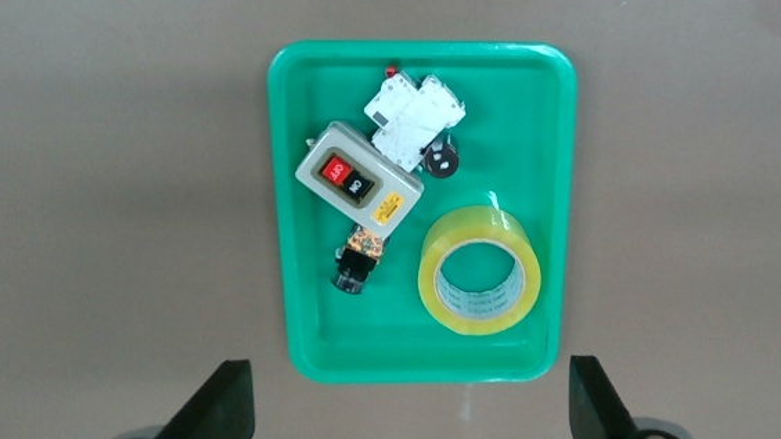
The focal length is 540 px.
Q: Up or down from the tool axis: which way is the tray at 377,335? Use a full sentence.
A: For pointing at the tray at 377,335, the required vertical shift in the tool frame is down.
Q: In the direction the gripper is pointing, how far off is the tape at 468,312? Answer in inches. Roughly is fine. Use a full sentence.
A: In the gripper's forward direction, the gap from the tips to the tape at 468,312 measures 13 in.
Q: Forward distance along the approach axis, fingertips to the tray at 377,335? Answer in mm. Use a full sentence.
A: The approach-axis offset between the TCP and the tray at 377,335 is 375 mm.
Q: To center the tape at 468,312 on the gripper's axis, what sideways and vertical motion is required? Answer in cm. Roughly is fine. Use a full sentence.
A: The sideways and vertical offset from the gripper's axis to the tape at 468,312 is 3 cm right and 10 cm down.
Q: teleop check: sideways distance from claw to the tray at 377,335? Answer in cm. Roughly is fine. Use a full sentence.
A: Laterally, the tray at 377,335 lies away from the gripper tips by 6 cm left.
